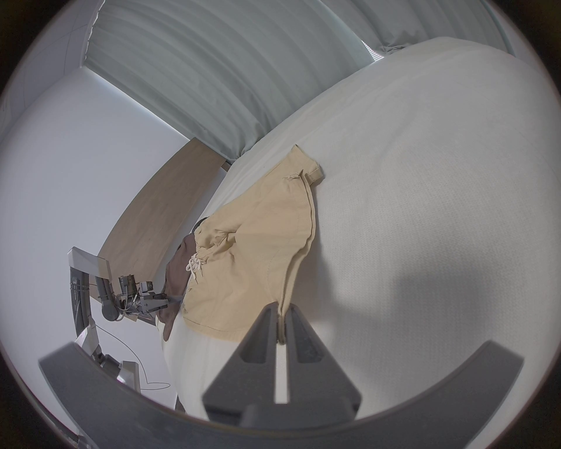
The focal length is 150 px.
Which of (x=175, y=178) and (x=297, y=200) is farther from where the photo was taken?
(x=175, y=178)

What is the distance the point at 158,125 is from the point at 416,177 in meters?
1.793

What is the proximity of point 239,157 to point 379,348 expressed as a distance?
152.8 cm

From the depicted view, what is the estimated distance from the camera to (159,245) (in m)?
0.837

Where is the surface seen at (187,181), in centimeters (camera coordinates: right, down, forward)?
(-74.3, -35.4, 108.7)

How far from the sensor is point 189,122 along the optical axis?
3.556 ft

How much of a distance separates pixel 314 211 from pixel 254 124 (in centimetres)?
119.0

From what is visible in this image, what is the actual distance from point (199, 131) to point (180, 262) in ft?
4.100

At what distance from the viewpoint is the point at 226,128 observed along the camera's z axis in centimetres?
113.4

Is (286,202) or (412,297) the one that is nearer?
(412,297)

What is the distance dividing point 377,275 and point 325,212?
0.350 feet

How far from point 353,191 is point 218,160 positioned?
144.8 centimetres

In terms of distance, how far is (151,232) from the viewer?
2.682ft

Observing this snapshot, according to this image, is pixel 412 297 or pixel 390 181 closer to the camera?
pixel 412 297

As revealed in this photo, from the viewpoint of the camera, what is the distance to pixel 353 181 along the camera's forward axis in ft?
0.623

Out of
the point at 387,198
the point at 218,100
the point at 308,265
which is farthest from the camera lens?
the point at 218,100

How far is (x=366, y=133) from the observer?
8.76 inches

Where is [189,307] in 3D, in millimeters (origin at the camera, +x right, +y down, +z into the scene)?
(-237, 215, 332)

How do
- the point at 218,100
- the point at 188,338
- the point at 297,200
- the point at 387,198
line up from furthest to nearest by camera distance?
the point at 218,100 > the point at 188,338 > the point at 297,200 > the point at 387,198

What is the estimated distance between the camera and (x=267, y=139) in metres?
0.913

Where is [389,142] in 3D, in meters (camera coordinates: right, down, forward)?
(0.159, -0.119, 0.173)

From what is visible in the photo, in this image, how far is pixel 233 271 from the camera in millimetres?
267

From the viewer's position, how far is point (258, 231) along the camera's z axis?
0.769 ft
